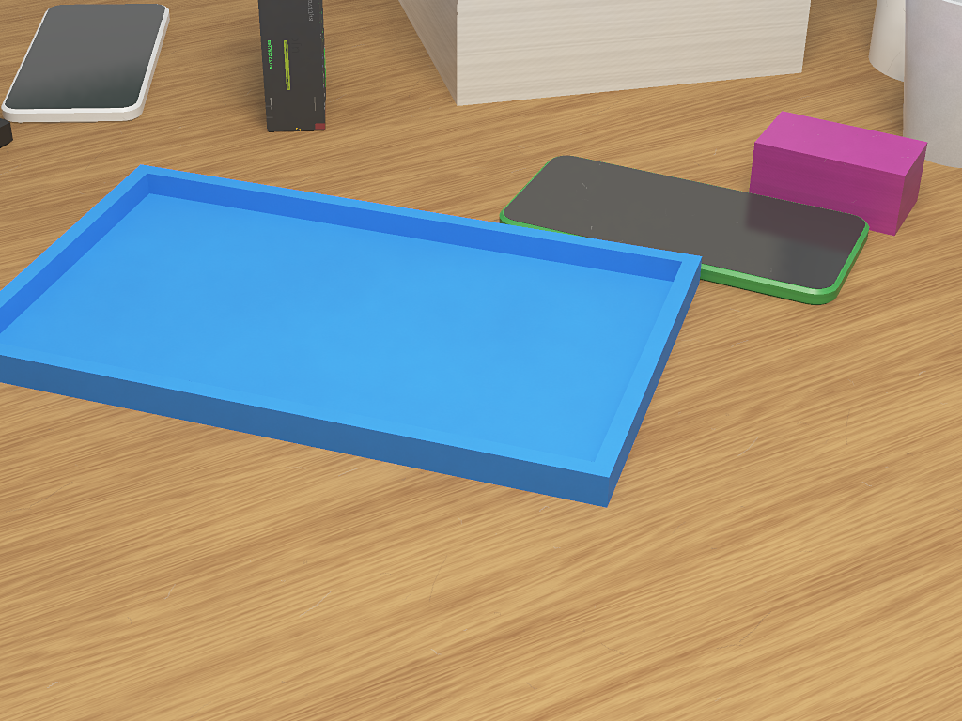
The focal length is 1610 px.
If I drew a straight line from the tray near (354, 329) to the phone near (697, 225), how long would it be, in millimeters? Just the number. Answer: 174
Sanity check: how long is the block near (839, 169) really, in millimeters? Just the number. Answer: 79
